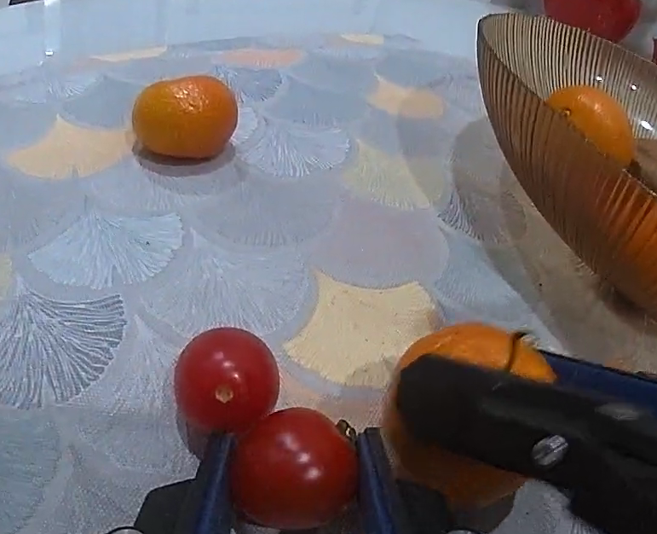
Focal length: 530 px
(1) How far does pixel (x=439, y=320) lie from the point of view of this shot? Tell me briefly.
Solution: Roughly 7.2 inches.
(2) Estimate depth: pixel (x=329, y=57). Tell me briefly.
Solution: Roughly 12.8 inches from the viewpoint.
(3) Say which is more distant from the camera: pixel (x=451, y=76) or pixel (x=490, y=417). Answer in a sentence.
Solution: Pixel (x=451, y=76) lies farther out.
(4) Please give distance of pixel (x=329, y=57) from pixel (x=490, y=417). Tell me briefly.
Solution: About 11.3 inches.
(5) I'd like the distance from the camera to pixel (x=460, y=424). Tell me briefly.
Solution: Estimated at 3.8 inches.
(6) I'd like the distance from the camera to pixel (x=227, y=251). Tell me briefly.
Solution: 7.3 inches, roughly.
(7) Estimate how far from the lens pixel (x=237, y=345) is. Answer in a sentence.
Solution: I'd estimate 4.9 inches.
